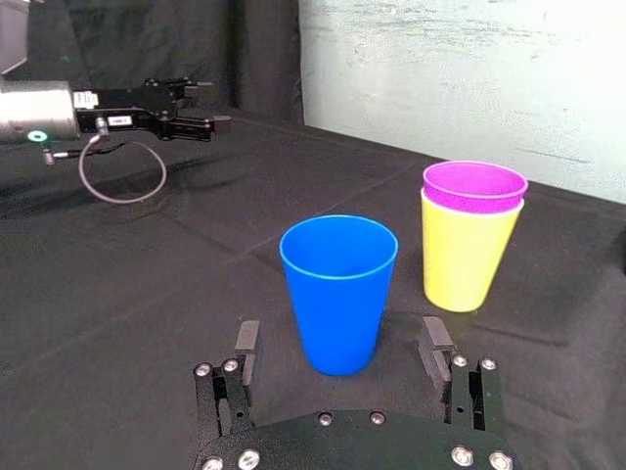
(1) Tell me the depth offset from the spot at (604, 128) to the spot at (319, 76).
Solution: 40.9 cm.
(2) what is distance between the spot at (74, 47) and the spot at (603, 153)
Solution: 92.8 cm.
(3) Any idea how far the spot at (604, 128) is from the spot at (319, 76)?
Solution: 66.0 cm.
